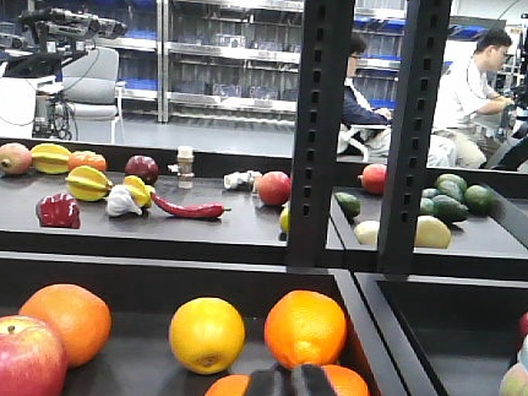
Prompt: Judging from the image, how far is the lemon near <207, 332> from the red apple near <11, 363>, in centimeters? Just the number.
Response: 19.0

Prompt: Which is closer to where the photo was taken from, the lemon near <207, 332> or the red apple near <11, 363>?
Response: red apple

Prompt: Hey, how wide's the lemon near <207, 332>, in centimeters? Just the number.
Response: 8.2

